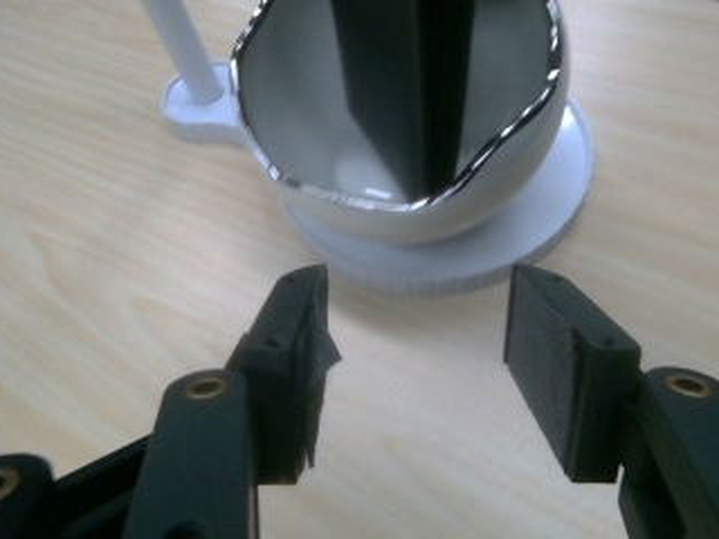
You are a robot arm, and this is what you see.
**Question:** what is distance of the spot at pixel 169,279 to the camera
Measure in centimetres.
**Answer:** 25.6 cm

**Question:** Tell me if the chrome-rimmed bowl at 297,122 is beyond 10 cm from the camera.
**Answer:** Yes

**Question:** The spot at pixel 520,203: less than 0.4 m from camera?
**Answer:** Yes

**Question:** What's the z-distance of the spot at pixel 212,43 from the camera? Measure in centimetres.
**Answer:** 35.0 cm

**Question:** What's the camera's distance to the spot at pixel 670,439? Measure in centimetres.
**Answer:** 5.9 cm

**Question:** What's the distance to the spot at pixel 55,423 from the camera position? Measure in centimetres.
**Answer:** 22.6 cm

